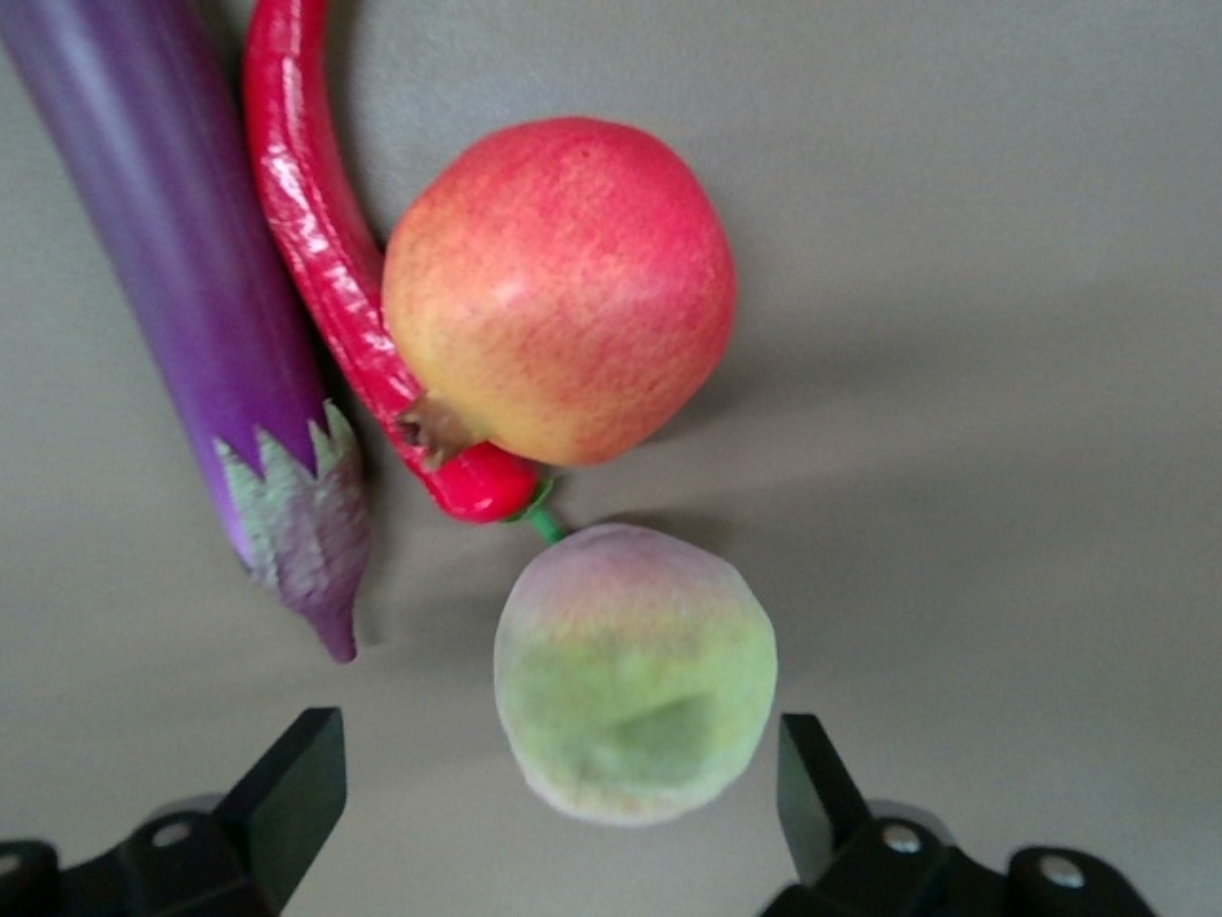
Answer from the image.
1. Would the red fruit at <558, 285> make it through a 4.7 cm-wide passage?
no
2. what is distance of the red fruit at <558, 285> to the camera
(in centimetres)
14.6 cm
